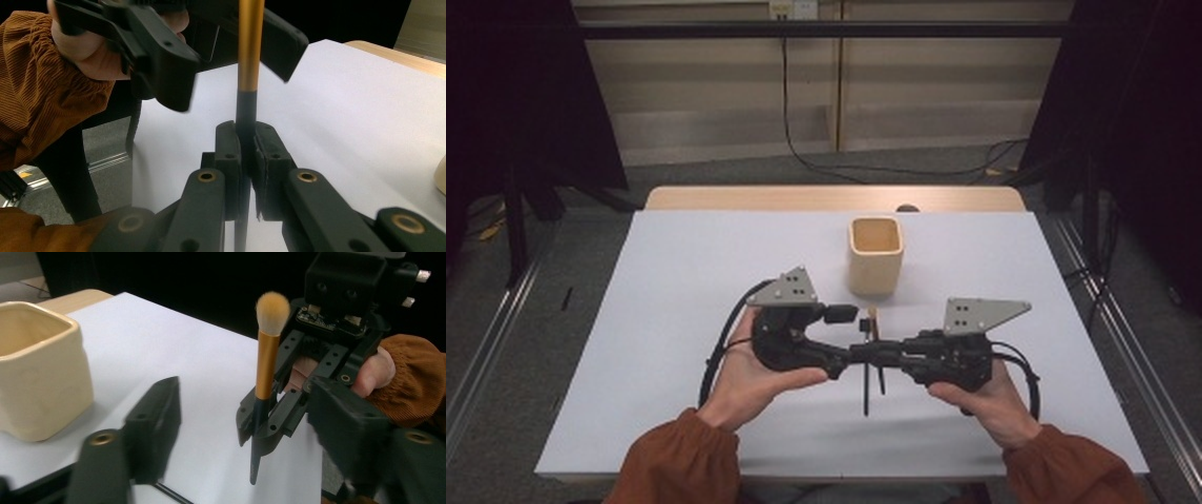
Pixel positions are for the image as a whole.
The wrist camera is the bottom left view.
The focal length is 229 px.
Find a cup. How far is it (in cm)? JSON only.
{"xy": [37, 373], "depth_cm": 19.1}
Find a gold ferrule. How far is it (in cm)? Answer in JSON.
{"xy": [267, 350], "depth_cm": 8.9}
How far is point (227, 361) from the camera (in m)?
0.420
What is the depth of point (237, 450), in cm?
28.1
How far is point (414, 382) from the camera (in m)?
0.221
